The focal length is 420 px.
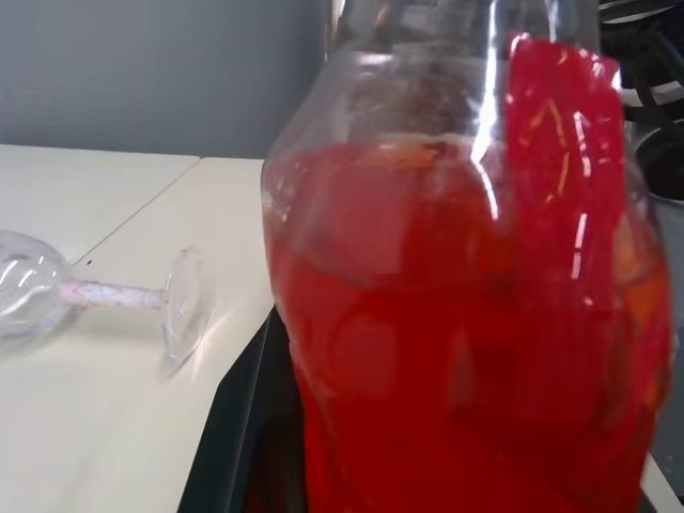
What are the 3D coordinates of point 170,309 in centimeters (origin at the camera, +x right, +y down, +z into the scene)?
(-9.2, 2.7, 22.6)

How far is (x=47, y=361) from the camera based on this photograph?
0.245 m

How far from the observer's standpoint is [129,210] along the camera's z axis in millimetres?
431

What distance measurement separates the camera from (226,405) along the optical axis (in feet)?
0.202

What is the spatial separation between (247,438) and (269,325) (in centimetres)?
1.7

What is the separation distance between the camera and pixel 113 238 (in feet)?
1.236

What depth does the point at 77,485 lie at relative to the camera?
7.28 inches

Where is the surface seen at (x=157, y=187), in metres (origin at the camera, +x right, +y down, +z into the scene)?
(-0.211, -0.082, 0.481)

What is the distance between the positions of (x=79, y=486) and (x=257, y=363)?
0.605 feet

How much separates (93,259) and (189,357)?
0.158m

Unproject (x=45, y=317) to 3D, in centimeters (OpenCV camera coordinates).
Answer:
(-16.9, 3.4, 23.6)

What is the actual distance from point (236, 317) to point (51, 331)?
116 millimetres

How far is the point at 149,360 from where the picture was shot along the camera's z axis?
0.248 metres

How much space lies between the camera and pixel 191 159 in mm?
573

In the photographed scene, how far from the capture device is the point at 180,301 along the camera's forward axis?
243 millimetres

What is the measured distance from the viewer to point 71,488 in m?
0.183

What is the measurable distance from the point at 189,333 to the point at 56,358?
8.0cm
